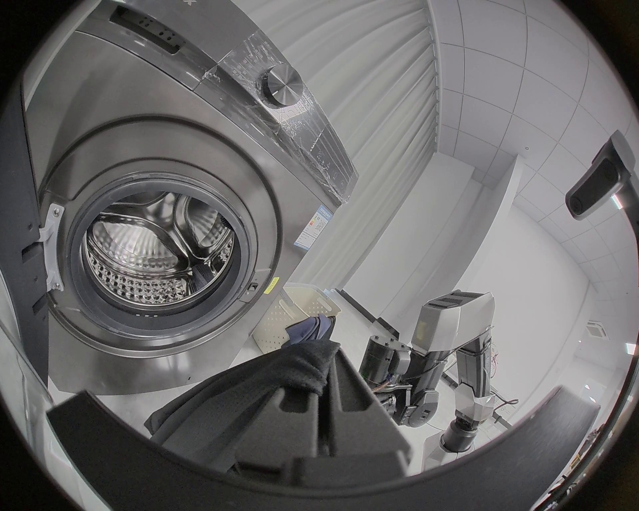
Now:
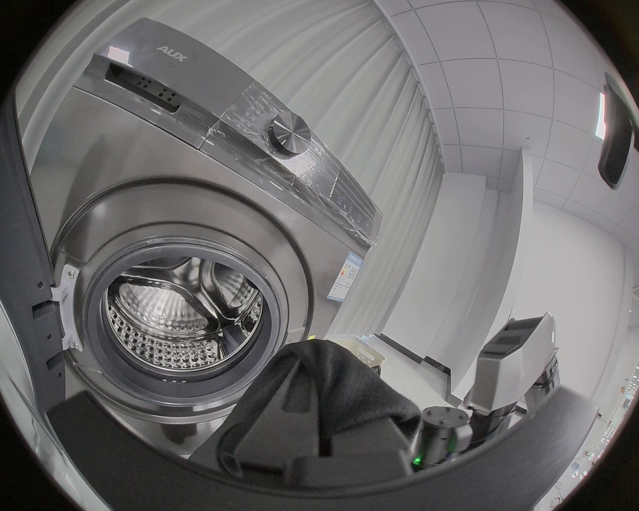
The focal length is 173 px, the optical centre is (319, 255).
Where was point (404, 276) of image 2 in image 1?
[372, 241]
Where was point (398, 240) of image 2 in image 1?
[373, 204]
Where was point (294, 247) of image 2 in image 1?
[269, 192]
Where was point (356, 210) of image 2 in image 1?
[334, 167]
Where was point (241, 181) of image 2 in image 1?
[228, 124]
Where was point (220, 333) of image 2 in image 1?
[189, 272]
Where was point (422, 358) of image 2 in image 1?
[376, 319]
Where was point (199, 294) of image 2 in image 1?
[171, 232]
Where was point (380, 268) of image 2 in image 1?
[350, 229]
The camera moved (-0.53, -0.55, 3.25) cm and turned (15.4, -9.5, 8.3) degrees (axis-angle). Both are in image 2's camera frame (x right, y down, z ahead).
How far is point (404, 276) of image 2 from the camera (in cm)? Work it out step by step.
Same point in image 1: (372, 241)
Lens distortion: small
Without the rotation = (372, 241) rotated by (-15.4, 9.5, -8.3) degrees = (407, 278)
Disparity in x = 407 - 404 = 3 px, too small to triangulate
Depth ≈ 220.3 cm
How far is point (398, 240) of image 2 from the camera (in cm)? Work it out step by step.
Same point in image 1: (373, 204)
Lens distortion: small
Without the rotation = (373, 204) rotated by (-15.4, 9.5, -8.3) degrees = (398, 241)
Disparity in y = 241 - 240 = 1 px, too small to triangulate
Depth ≈ 171.8 cm
